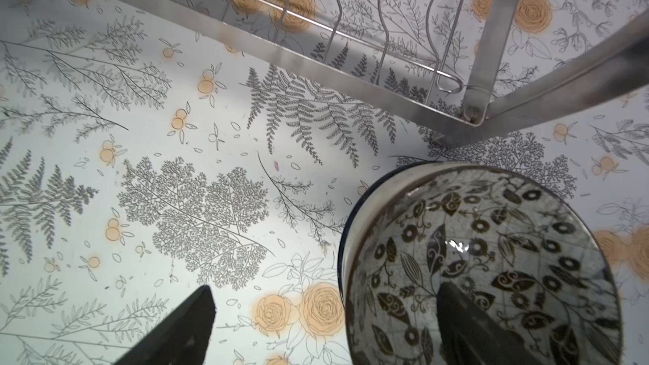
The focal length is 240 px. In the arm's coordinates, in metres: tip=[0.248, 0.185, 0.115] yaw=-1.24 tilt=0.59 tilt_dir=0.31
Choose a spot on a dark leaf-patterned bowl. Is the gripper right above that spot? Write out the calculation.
Dark leaf-patterned bowl: pixel (480, 260)
Going straight down, the gripper lands at: (322, 243)
Gap right in the picture ≈ 0.092 m
Gap up in the picture ≈ 0.002 m
Picture right, in the arm's axes = (cos(yaw), sin(yaw)) = (cos(-1.24), sin(-1.24)) = (0.325, -0.946)
Picture up, in the arm's axes = (-sin(yaw), cos(yaw)) = (0.946, 0.325)
Move = gap right × picture right + gap up × picture up = 0.092 × (0.325, -0.946) + 0.002 × (0.946, 0.325) = (0.032, -0.086) m
Target = tip + move = (0.248, 0.185) + (0.032, -0.086) = (0.280, 0.099) m
Distance to move = √(0.032² + (-0.086)²) = 0.092 m
Lined up (within 0.02 m)? 0.092 ≥ 0.02, so no
